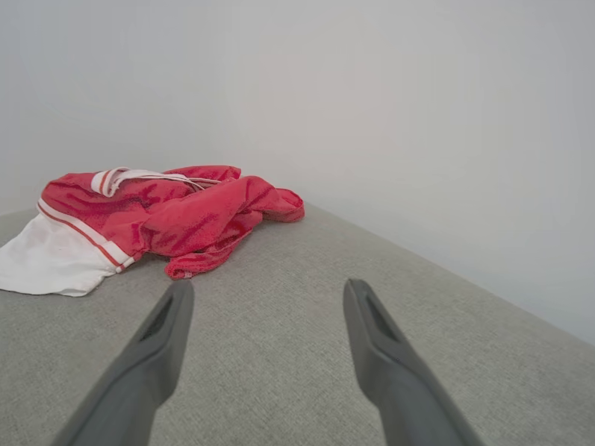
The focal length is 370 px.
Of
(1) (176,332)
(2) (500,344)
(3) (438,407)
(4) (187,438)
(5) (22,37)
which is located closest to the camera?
(3) (438,407)

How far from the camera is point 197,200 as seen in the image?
0.33 meters

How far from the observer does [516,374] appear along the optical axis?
0.915 feet

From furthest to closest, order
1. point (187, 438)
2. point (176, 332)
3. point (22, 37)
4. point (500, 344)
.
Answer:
point (22, 37) → point (500, 344) → point (187, 438) → point (176, 332)

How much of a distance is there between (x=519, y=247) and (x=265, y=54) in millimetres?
492

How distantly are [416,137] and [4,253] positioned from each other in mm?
502

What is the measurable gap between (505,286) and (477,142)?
184 mm

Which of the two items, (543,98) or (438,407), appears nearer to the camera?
(438,407)

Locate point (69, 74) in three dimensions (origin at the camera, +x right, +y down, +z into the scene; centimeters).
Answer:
(-44.3, -29.0, 67.1)

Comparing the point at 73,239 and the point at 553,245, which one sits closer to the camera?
the point at 73,239

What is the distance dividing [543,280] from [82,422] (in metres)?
0.51

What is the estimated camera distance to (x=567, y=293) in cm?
44.4

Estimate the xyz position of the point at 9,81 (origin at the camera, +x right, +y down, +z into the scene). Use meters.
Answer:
(-0.575, -0.285, 0.670)

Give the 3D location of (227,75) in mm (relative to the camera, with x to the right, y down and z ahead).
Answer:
(-137, -287, 707)

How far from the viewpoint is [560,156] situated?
42.0cm

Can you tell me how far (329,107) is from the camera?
0.59m

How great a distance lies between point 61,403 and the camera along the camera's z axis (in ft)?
0.69

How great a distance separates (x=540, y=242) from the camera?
45.1 centimetres

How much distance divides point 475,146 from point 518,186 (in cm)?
6.7

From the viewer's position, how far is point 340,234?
17.04 inches

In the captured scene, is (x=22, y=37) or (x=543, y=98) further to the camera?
(x=22, y=37)

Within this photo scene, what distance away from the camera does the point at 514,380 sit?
0.27 meters

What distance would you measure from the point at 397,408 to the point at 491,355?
0.27 m
